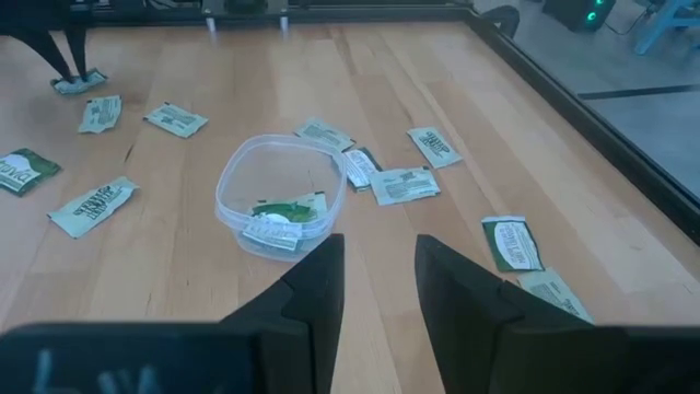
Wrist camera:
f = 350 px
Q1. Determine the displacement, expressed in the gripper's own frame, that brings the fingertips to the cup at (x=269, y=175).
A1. left by 8.4cm; down by 4.0cm; forward by 21.2cm

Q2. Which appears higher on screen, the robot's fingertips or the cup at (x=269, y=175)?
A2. the cup at (x=269, y=175)

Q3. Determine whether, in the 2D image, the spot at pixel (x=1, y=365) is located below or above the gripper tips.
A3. below

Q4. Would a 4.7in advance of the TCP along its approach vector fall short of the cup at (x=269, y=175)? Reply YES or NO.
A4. YES

